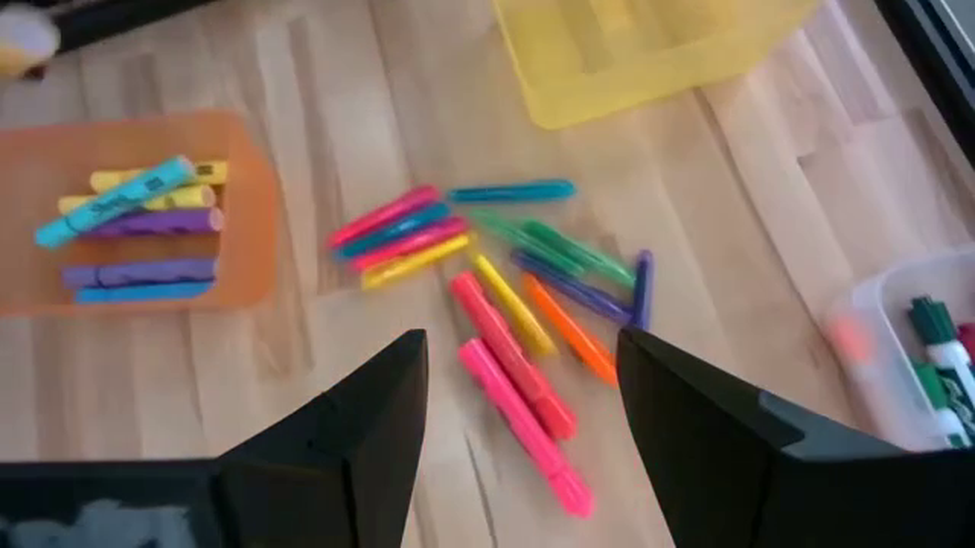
Sweeping sideways from the photo's centre, which direction gets you to the orange bin at [52, 154] before you hit the edge, left or right?
A) right B) left
B) left
Turn the image a quarter turn counterclockwise. Which of the yellow marker at [543, 347] or the pink marker at [573, 493] would then be further left?
A) the yellow marker B) the pink marker
A) the yellow marker
